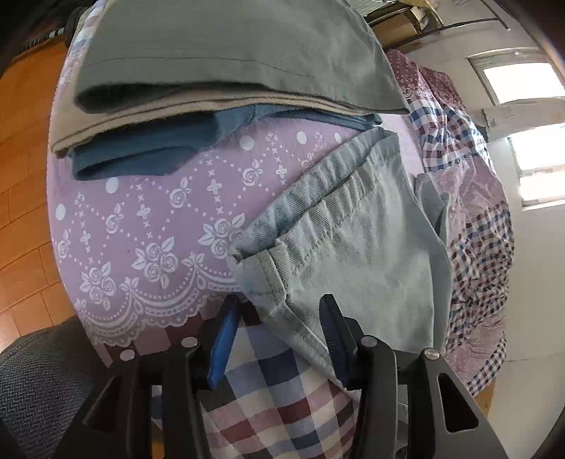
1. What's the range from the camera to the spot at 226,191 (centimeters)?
Depth: 11.5 cm.
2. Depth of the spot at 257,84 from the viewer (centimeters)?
About 7.8 cm from the camera.
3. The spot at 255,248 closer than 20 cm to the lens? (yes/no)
yes
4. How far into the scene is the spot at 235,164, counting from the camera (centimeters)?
11.6 cm.
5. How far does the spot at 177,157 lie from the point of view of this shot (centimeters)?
Roughly 9.7 cm.
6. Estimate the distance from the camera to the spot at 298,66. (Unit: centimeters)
Estimated at 9.5 cm.
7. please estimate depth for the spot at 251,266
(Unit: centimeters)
Estimated at 11.7 cm.
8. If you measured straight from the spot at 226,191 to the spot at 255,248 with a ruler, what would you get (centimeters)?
Looks like 3.6 cm.
